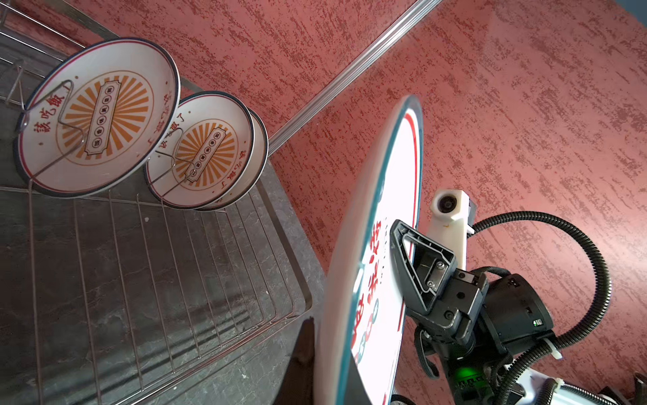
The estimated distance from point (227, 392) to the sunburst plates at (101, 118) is 33.3 cm.
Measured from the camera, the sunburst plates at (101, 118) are 23.8 cm away.
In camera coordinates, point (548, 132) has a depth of 56.4 cm.
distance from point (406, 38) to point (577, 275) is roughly 74.1 cm
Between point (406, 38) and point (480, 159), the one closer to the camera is point (480, 159).
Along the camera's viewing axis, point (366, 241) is 7.2 cm out.
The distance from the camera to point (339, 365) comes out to 6.1 cm.
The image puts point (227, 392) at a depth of 29.1 cm.
